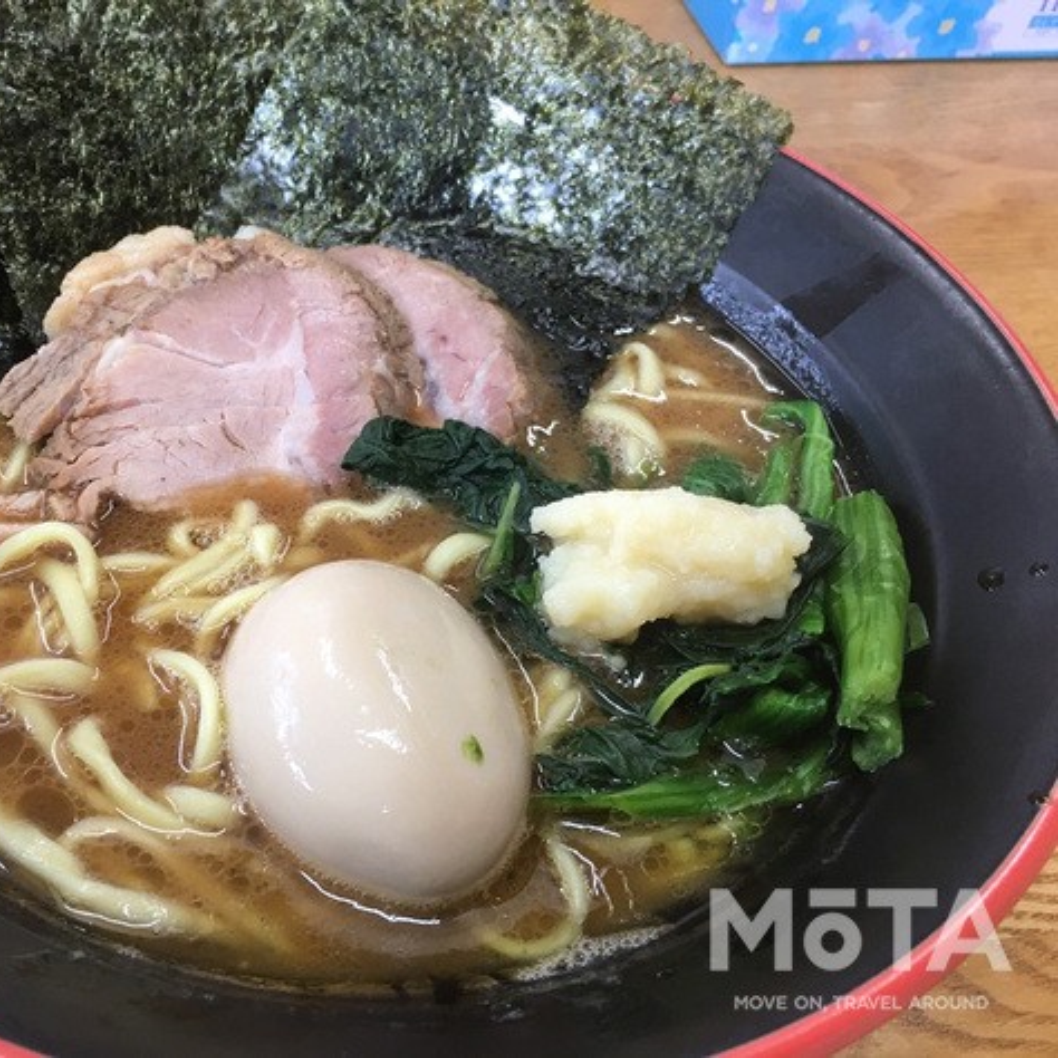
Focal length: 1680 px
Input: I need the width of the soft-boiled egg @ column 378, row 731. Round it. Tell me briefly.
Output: 4 cm
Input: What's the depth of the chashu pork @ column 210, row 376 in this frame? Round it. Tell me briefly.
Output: Approximately 33 cm.
